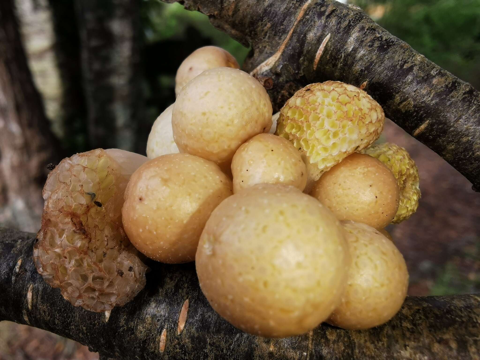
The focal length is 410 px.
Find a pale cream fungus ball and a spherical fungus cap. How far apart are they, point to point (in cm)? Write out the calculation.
Pale cream fungus ball: pixel (273, 261), depth ≈ 5.7 cm
Spherical fungus cap: pixel (402, 176), depth ≈ 9.2 cm
Difference in the image plane ≈ 3.4 cm
Depth difference = 9.2 - 5.7 = 3.5 cm
Distance = √(difference in the image plane² + depth difference²) = √(3.4² + 3.5²) = 4.9 cm
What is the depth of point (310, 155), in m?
0.077
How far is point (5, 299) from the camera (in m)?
0.100
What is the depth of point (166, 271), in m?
0.085
